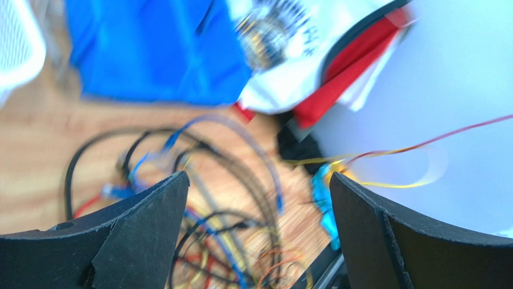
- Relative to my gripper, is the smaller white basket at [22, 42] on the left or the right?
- To reach the smaller white basket at [22, 42], the hand has to go left.
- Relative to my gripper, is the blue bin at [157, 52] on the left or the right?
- To reach the blue bin at [157, 52], the hand has to go left.
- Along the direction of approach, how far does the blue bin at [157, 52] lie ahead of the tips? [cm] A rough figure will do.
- To be level with the blue bin at [157, 52], the gripper must still advance 37 cm.
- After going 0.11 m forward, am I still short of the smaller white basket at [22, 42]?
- Yes
